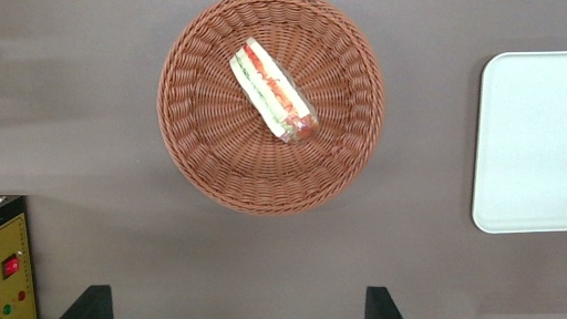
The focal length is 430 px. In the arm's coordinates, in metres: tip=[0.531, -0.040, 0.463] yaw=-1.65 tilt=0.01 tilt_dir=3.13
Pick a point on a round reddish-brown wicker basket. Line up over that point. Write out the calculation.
Round reddish-brown wicker basket: pixel (183, 129)
Spot straight below the gripper: (263, 137)
Gap right in the image ≈ -0.109 m
Gap up in the image ≈ 0.016 m
Image right, in the arm's axes = (cos(yaw), sin(yaw)) = (cos(-1.65), sin(-1.65)) = (-0.079, -0.997)
Image up, in the arm's axes = (-sin(yaw), cos(yaw)) = (0.997, -0.079)
Move = gap right × image right + gap up × image up = -0.109 × (-0.079, -0.997) + 0.016 × (0.997, -0.079) = (0.025, 0.107) m
Target = tip + move = (0.531, -0.040) + (0.025, 0.107) = (0.556, 0.067) m
Distance to move = √(0.025² + 0.107²) = 0.110 m
Lined up already (within 0.02 m)? 0.110 ≥ 0.02, so no
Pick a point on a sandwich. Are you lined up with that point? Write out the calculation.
Sandwich: pixel (271, 92)
Spot straight below the gripper: (263, 137)
Gap right in the image ≈ 0.012 m
Gap up in the image ≈ 0.066 m
Image right, in the arm's axes = (cos(yaw), sin(yaw)) = (cos(-1.65), sin(-1.65)) = (-0.079, -0.997)
Image up, in the arm's axes = (-sin(yaw), cos(yaw)) = (0.997, -0.079)
Move = gap right × image right + gap up × image up = 0.012 × (-0.079, -0.997) + 0.066 × (0.997, -0.079) = (0.065, -0.017) m
Target = tip + move = (0.531, -0.040) + (0.065, -0.017) = (0.596, -0.057) m
Distance to move = √(0.065² + (-0.017)²) = 0.067 m
Lined up (within 0.02 m)? 0.067 ≥ 0.02, so no
